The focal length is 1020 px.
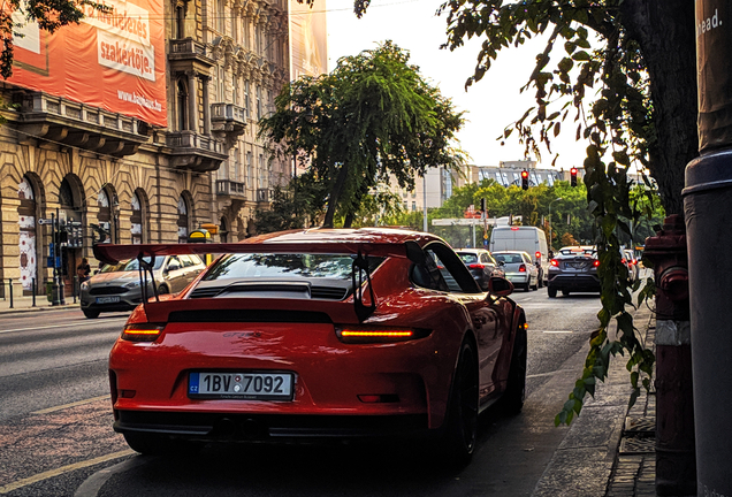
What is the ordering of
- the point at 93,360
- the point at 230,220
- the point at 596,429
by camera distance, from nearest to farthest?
the point at 596,429 → the point at 93,360 → the point at 230,220

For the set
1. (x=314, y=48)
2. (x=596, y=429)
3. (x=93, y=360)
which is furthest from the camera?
(x=314, y=48)

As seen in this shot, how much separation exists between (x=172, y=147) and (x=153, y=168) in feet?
5.45

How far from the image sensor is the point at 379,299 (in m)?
5.27

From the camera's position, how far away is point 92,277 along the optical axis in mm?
23875

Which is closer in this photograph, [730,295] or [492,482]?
[730,295]

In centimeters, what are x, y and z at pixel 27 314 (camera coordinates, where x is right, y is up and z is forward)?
(-940, -183, 2823)

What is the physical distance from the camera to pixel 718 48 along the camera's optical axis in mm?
2816

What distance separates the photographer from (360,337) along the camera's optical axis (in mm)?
4938

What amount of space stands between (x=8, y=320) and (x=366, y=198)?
919 inches

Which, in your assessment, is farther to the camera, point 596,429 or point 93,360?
point 93,360

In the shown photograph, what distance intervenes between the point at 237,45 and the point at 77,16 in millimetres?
33581

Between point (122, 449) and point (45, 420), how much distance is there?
1425mm

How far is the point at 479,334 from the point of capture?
6191 millimetres

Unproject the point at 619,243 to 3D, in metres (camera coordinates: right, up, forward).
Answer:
(1.23, 0.03, 4.93)

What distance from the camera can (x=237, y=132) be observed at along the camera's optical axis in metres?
53.3

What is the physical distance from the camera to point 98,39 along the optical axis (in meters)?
37.9

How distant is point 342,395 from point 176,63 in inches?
1750

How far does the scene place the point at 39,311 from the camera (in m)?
30.1

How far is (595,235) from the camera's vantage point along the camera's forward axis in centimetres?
500

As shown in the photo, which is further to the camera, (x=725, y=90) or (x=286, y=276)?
(x=286, y=276)

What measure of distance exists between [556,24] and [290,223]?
162ft

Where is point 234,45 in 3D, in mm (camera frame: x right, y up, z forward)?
(-7202, 11102, 55656)
